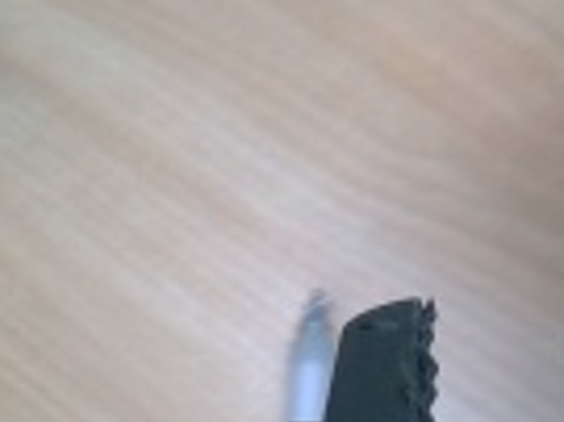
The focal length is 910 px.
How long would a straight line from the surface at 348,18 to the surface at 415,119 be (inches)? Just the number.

2.1

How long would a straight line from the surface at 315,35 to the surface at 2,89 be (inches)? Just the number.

4.0

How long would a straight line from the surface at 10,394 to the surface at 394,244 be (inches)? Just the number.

4.1

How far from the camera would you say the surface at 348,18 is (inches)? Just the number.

12.3

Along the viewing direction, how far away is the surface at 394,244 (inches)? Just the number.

9.7

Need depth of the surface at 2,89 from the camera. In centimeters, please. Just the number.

31.4

